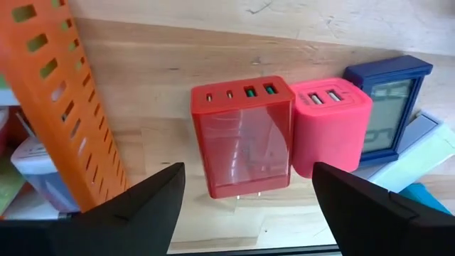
With the camera looking straight north, which compass direction, west or east, leads from the red charger at pixel (x=242, y=135) toward the pink charger at pixel (x=332, y=126)? east
If x-coordinates increased from the right edge toward the left edge, would the red charger at pixel (x=242, y=135) have a higher x-coordinate than the navy clock? yes
With x growing to the right, is centre_x minus the navy clock's x less than zero? yes
